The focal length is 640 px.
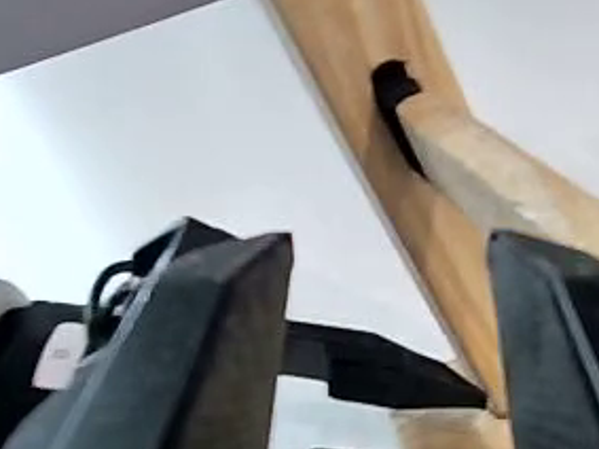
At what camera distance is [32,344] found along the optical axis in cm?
19.9

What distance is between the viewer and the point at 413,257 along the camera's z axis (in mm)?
180

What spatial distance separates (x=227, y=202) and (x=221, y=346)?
32.8cm

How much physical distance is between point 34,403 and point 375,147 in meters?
0.122

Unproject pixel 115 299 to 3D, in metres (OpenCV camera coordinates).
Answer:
(-0.055, 0.023, 0.200)

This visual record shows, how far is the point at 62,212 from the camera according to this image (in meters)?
0.445

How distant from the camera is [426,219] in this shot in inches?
6.76

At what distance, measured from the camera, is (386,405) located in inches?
8.46

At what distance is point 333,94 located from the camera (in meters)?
0.150

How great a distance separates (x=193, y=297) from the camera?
0.074 meters

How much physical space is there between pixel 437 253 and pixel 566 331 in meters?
0.113

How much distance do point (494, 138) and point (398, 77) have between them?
0.114 feet

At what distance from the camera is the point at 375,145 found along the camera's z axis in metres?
0.158

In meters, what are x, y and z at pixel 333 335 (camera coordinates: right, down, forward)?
(0.011, 0.037, 0.211)

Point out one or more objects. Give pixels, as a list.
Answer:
- leg [301,9]
